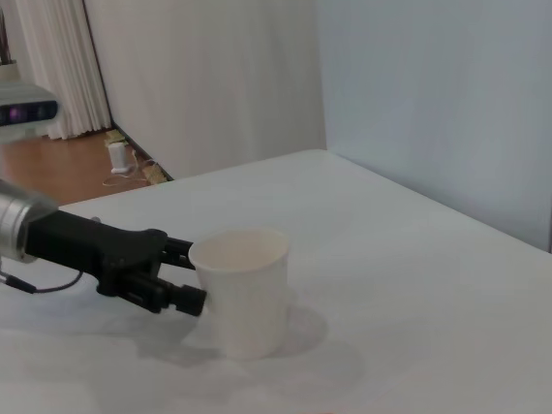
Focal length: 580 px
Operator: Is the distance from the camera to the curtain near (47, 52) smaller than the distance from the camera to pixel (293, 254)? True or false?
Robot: False
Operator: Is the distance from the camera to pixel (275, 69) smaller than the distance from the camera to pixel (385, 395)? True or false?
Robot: False
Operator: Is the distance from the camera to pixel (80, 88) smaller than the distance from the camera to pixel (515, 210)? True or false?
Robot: False
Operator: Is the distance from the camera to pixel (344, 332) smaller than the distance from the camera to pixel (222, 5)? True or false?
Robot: True
